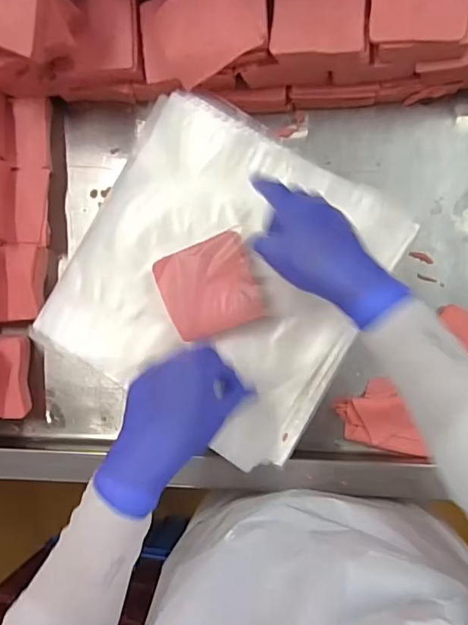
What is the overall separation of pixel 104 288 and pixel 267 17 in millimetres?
312

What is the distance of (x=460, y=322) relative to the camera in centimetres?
52.9

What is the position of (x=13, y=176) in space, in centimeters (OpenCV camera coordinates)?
(-25.7, -15.7, 58.5)

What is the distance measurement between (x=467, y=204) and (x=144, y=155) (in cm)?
35.5

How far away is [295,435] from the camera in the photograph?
0.493m

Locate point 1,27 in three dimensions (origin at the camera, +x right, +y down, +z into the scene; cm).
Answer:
(-21.6, -26.3, 47.6)

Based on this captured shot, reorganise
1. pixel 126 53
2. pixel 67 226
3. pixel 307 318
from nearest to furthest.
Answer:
pixel 307 318
pixel 126 53
pixel 67 226

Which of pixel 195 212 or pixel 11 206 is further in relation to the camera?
pixel 11 206

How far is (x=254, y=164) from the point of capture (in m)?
0.518

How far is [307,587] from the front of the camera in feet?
0.879

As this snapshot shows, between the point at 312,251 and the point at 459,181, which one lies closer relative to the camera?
the point at 312,251

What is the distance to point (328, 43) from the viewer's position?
0.493 meters

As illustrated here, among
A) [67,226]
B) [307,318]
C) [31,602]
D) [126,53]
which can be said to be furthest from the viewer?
[67,226]

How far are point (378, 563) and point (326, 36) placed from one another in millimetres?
463

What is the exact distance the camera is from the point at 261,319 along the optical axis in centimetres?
50.2

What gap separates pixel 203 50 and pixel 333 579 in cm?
48.1

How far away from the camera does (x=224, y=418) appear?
426 millimetres

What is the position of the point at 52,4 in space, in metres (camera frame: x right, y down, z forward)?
(-0.177, -0.299, 0.502)

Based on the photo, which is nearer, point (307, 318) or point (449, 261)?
point (307, 318)

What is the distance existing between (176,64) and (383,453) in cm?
46.5

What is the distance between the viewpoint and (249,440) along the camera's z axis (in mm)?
499

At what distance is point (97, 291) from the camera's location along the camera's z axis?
52.8 cm
